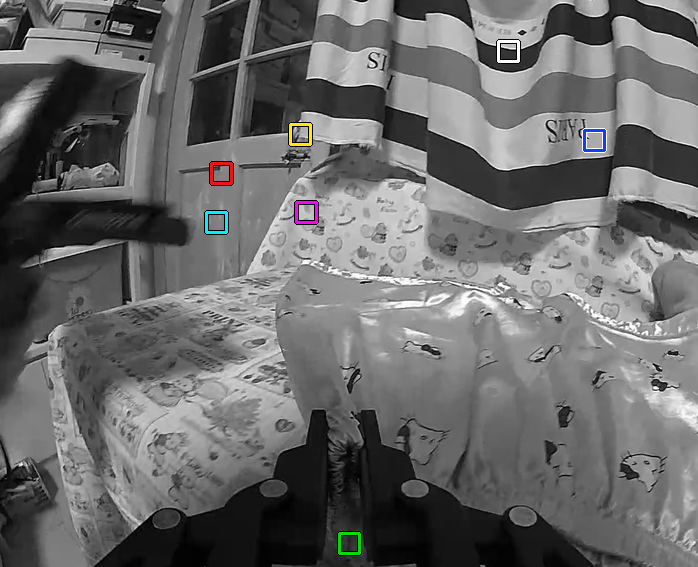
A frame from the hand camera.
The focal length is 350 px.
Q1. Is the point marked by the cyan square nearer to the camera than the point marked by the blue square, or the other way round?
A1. point marked by the blue square

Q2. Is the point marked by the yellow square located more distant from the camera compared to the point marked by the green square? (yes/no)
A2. Yes.

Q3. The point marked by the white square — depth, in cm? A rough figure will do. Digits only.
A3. 47

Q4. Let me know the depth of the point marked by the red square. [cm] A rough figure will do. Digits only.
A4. 103

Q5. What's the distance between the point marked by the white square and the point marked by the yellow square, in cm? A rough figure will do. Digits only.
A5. 40

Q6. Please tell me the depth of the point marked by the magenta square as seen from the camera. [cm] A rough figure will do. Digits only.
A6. 69

